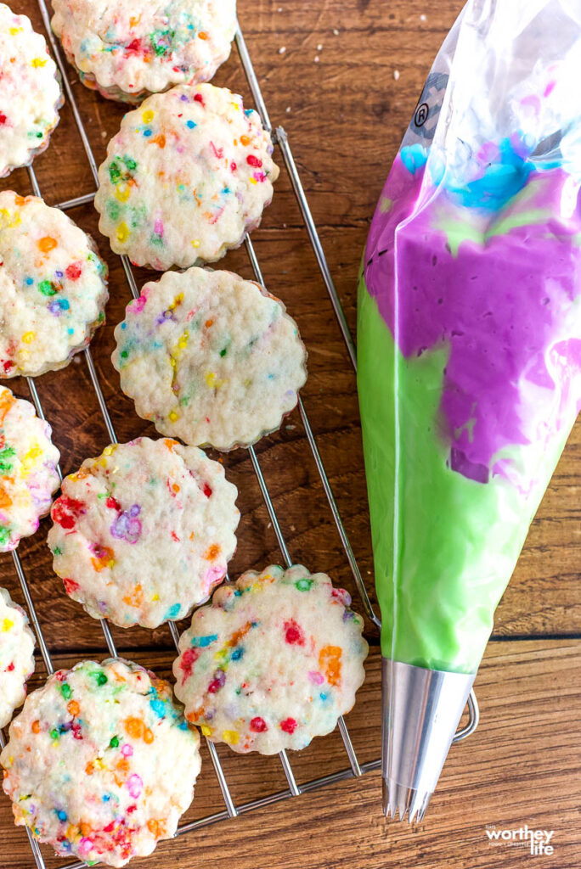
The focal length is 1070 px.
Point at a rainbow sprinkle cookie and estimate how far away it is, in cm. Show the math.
Location: (270, 660)
Edges: (194, 723), (349, 596)
Apparent span = sqrt((349 - 194)^2 + (723 - 596)^2) = 200 px
Actual span ≈ 5.9 cm
Depth = focal length * actual span / apparent span = 1070 * 5.9 / 200 = 31.6 cm
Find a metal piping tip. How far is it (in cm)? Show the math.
Location: (416, 732)
Edges: (403, 820), (429, 670)
Apparent span = sqrt((429 - 403)^2 + (820 - 670)^2) = 152 px
Actual span ≈ 4.2 cm
Depth = focal length * actual span / apparent span = 1070 * 4.2 / 152 = 29.6 cm
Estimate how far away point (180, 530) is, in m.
0.315
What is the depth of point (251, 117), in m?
0.323
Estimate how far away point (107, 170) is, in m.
0.320
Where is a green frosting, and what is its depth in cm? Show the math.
Location: (434, 509)
Edges: (361, 280), (465, 669)
Apparent span = sqrt((465 - 361)^2 + (669 - 280)^2) = 403 px
Actual span ≈ 10.8 cm
Depth = focal length * actual span / apparent span = 1070 * 10.8 / 403 = 28.7 cm
